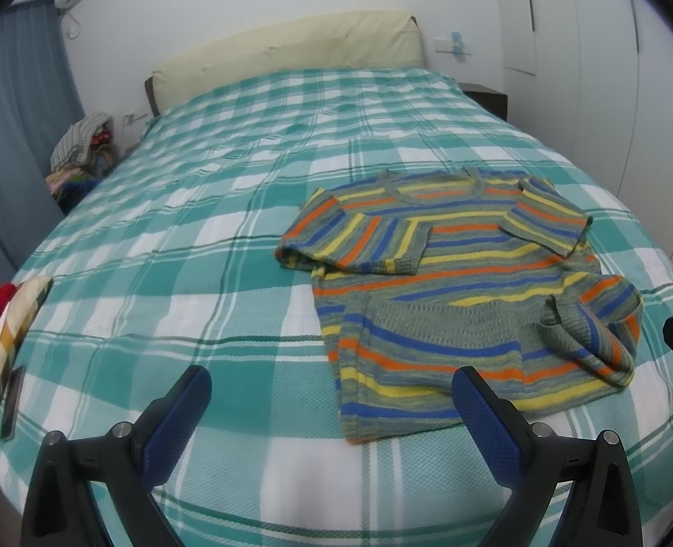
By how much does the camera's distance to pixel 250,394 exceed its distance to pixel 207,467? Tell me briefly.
Close to 0.050 metres.
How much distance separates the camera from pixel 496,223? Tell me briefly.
About 0.335 metres from the camera.
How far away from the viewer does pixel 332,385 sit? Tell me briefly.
Around 0.221 metres.
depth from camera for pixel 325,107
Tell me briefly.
It's roughly 1.027 metres from the lens.
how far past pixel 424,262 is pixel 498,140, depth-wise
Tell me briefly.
About 0.237 metres.
